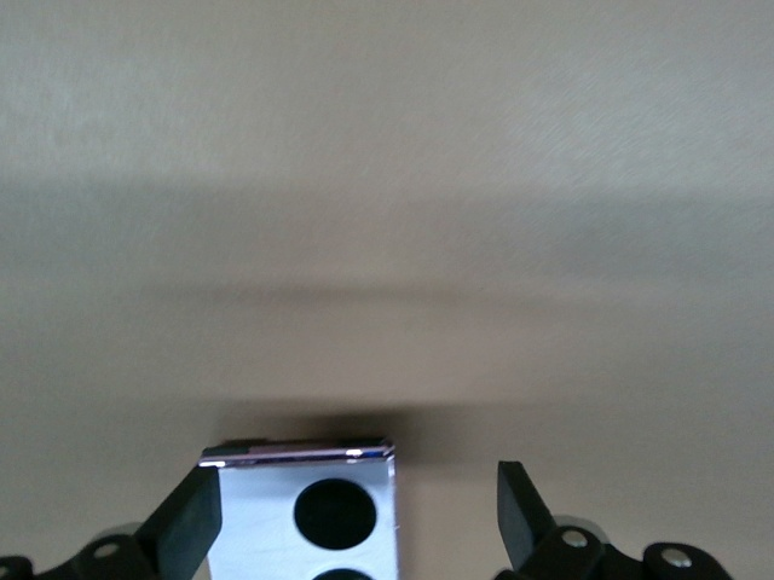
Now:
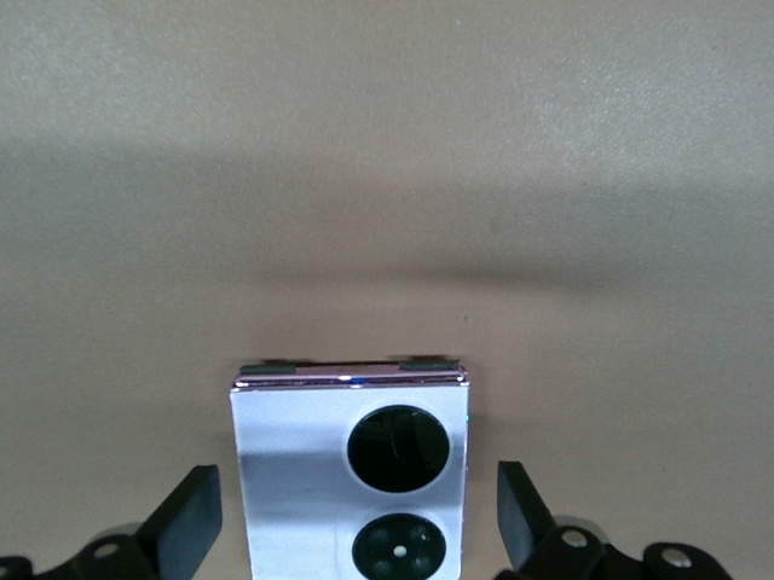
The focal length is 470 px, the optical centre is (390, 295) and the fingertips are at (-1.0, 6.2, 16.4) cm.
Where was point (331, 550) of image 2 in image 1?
out of view
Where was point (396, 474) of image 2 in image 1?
[335, 534]
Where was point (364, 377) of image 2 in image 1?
[305, 455]
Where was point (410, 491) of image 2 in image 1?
[348, 548]
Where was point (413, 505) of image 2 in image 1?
[351, 561]
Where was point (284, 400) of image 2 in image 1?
[239, 477]
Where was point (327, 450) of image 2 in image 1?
[276, 516]
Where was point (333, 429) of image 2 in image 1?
[280, 499]
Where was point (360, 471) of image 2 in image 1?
[305, 532]
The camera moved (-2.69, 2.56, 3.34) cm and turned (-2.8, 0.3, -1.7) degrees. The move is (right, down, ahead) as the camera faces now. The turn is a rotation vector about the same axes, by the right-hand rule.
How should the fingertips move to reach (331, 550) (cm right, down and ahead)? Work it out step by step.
Match in image 1: out of view, so can't triangulate
Depth by eye: about 16.1 cm
Right of the camera = (x - centre x) * depth / focal length = (331 - 390) * 16.1 / 470 = -2.0 cm
Down from the camera = (y - centre y) * depth / focal length = (550 - 295) * 16.1 / 470 = 8.7 cm
From the fingertips = (right, down, depth) - fingertips = (-2.0, 8.7, 16.1) - (-1.0, 6.2, 16.4) = (-1.0, 2.5, -0.3) cm
Between the fingers? no
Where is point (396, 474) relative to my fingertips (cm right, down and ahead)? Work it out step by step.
Match in image 1: (335, 534)
Lens distortion: small
Corrected for the turn = (335, 534) rotated by (2.8, -0.3, 1.7) degrees = (327, 504)
Shift in x = 327 - 396 = -69 px
Pixels from centre = 327 - 390 = -63 px
Depth = (focal length * move right - pixels from centre * move ahead) / shift = (470 * (-2.69) - (-63) * 3.34) / (-69) = (-1264.3 - (-210.42)) / (-69) = -1053.88 / (-69) = 15.3 cm
Right of the camera = (x - centre x) * depth / focal length = (396 - 390) * 15.3 / 470 = 0.2 cm
Down from the camera = (y - centre y) * depth / focal length = (474 - 295) * 15.3 / 470 = 5.8 cm
From the fingertips = (right, down, depth) - fingertips = (0.2, 5.8, 15.3) - (-1.0, 6.2, 16.4) = (1.2, -0.4, -1.1) cm
Between the fingers? yes
